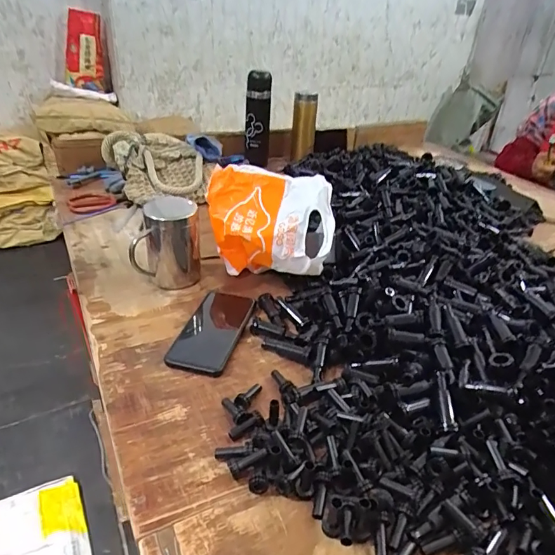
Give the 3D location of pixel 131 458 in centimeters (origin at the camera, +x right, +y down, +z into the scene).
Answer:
(-14.1, 17.4, 42.3)

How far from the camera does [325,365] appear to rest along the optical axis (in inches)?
21.28

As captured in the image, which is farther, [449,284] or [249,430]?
[449,284]

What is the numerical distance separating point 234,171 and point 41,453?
106.0 centimetres

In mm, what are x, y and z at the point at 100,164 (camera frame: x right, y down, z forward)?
(-394, -251, 977)

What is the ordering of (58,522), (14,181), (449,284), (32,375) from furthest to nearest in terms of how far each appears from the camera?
(14,181) → (32,375) → (58,522) → (449,284)

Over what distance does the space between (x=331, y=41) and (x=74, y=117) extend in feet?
5.027

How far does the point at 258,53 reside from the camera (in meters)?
2.605

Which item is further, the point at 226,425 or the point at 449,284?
the point at 449,284

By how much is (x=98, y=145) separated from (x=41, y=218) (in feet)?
4.132

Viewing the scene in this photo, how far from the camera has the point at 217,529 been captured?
1.223 ft

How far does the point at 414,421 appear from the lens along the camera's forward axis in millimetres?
443

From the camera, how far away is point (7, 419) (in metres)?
1.316

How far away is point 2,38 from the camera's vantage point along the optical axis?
6.515 feet

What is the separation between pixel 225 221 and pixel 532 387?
43.6cm

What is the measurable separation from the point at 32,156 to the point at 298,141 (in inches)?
50.32

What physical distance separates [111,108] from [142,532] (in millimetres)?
2333

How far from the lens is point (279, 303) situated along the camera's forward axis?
609 mm

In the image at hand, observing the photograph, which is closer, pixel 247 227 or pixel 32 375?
pixel 247 227

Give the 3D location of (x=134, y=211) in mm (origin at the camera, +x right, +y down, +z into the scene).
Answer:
(-288, -133, 882)

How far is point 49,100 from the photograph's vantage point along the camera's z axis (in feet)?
6.575

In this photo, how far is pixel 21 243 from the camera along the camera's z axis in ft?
6.758

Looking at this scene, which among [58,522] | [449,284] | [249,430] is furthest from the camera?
[58,522]
